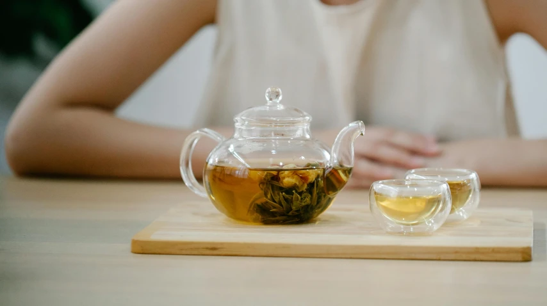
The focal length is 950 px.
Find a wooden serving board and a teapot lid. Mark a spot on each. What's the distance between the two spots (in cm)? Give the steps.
Wooden serving board: pixel (336, 237), depth ≈ 83.2 cm
Teapot lid: pixel (272, 113), depth ≈ 90.8 cm
Offset in the image plane ≈ 12.5 cm
Depth offset = 90.8 - 83.2 = 7.6 cm
Straight-line distance = sqrt(offset in the image plane^2 + depth offset^2) = sqrt(12.5^2 + 7.6^2) = 14.6 cm
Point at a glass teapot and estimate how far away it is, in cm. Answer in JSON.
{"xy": [272, 165], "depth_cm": 88.2}
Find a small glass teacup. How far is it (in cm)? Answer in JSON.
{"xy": [410, 205], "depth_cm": 83.7}
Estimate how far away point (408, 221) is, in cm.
84.1
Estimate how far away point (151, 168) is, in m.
1.253
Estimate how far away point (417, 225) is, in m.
0.842
